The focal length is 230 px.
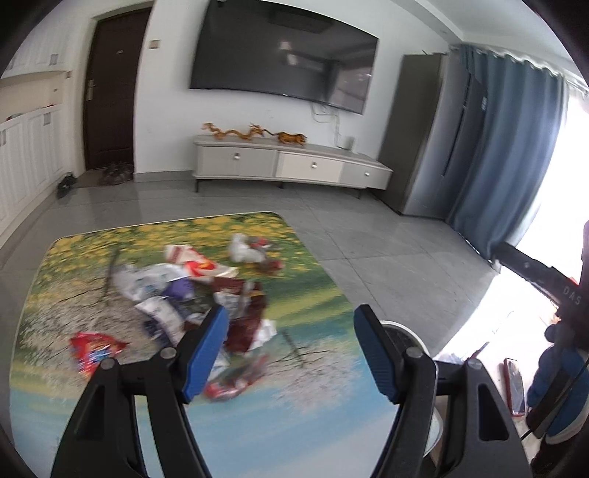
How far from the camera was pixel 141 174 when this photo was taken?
162.0 cm

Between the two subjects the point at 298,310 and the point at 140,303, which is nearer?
the point at 140,303

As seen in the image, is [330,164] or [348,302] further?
[330,164]

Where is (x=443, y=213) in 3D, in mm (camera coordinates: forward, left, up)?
(2179, -1759, 400)

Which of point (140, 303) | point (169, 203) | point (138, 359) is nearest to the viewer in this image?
point (138, 359)

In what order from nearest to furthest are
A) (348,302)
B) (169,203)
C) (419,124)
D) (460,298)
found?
(348,302) → (460,298) → (169,203) → (419,124)

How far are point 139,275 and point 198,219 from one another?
27.0 cm

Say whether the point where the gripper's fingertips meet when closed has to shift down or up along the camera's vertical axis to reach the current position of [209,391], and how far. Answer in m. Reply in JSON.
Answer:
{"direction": "down", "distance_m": 0.095}

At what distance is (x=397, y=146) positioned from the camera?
195.3 centimetres

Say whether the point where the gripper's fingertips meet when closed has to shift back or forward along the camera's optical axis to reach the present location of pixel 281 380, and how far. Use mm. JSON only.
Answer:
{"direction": "forward", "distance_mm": 103}

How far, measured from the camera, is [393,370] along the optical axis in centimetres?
6.5

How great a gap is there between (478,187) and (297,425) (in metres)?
2.679

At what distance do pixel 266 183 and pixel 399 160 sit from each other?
1334 mm

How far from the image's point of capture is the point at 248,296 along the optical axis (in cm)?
29.7

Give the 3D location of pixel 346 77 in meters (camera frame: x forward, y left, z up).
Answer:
(1.559, -0.494, 1.536)

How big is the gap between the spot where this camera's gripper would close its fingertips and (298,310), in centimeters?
20.6

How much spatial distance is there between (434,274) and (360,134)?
154.5 cm

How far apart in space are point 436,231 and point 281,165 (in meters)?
1.659

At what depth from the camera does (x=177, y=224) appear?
1.484ft

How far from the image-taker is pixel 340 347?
11.19 inches

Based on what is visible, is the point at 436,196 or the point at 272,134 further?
the point at 436,196

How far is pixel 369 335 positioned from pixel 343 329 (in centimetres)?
23.7

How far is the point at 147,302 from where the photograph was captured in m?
0.248

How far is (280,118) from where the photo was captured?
172.6cm

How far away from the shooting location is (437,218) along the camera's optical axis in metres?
2.209

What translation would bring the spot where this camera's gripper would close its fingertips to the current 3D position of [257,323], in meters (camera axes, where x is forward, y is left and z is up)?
(0.118, 0.039, -0.052)

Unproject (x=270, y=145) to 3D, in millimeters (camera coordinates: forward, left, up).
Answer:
(1598, 164, 783)
